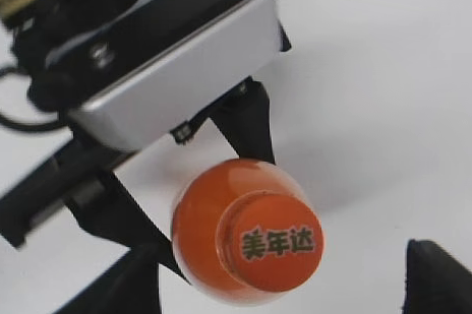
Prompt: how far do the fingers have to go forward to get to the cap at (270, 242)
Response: 2.7 cm in the pointing direction.

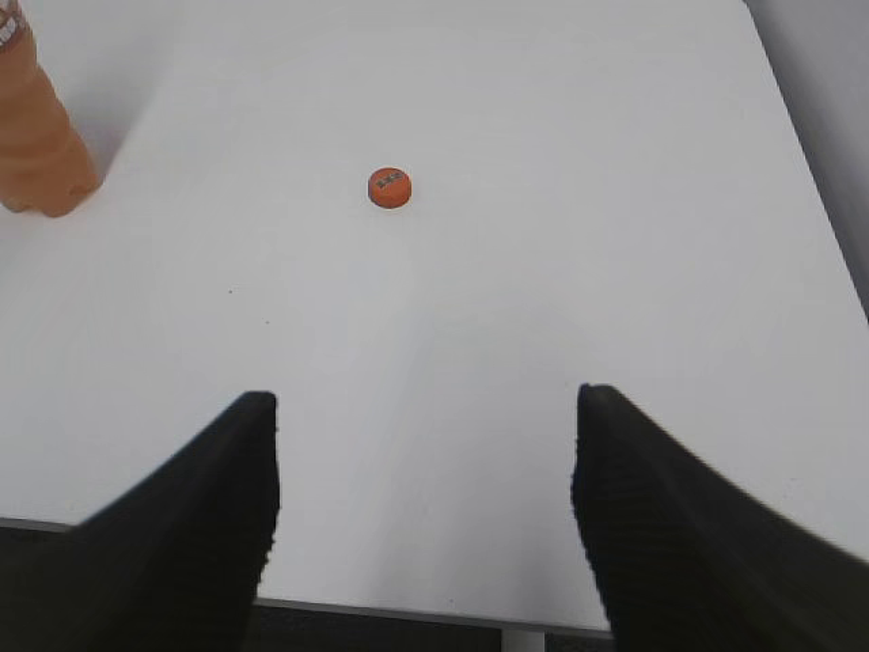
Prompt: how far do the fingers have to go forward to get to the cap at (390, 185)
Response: 34.4 cm in the pointing direction.

